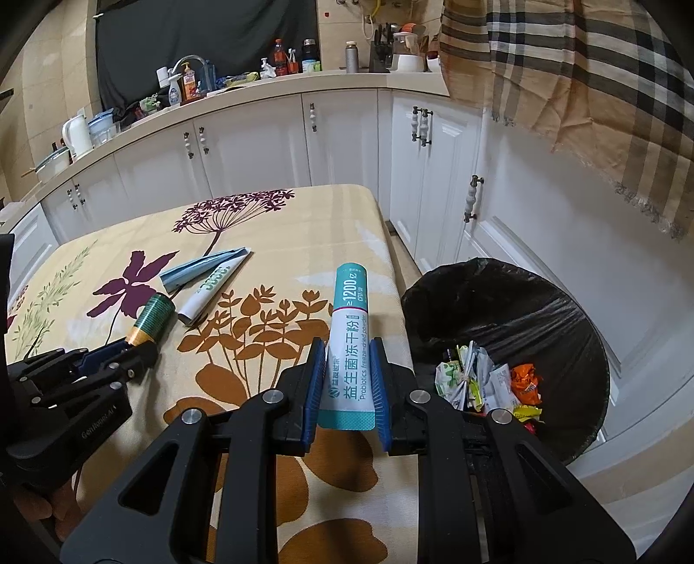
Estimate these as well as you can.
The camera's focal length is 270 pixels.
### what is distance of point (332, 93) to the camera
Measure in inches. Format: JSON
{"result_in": 32.7}

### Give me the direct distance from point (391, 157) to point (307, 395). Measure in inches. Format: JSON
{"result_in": 44.7}

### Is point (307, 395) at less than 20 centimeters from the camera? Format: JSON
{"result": true}

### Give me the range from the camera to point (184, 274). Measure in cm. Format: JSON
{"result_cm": 20.8}

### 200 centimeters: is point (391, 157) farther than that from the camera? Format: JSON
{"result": false}

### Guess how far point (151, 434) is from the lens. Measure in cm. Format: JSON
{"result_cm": 11.1}

